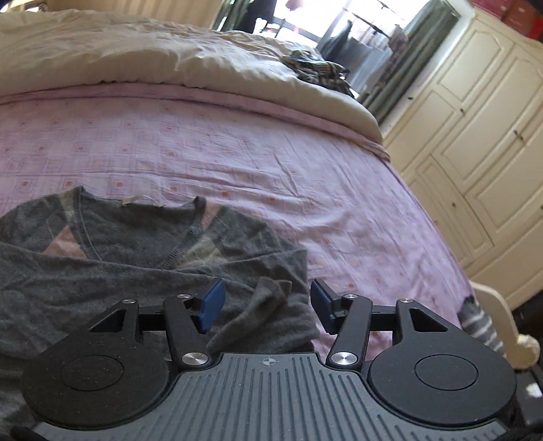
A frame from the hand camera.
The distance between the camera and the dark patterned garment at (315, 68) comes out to 83.9 cm.
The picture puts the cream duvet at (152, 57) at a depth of 41.7 cm.
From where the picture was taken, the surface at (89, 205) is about 25.9 cm away.
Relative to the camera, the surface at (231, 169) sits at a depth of 42.8 cm.
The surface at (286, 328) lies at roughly 27.3 cm from the camera.
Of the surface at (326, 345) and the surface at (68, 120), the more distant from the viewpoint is the surface at (68, 120).
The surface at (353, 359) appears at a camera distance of 6.1 cm.
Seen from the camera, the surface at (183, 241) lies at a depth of 29.5 cm.
